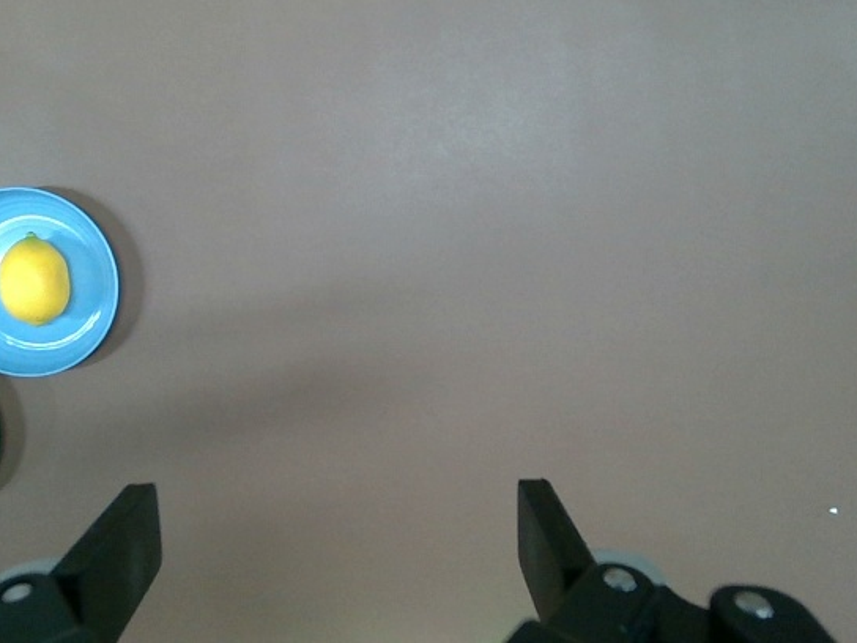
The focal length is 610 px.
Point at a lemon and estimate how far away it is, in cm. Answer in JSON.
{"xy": [35, 287], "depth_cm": 58.8}
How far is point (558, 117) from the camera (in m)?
0.62
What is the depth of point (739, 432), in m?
0.66
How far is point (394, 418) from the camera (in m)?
0.66
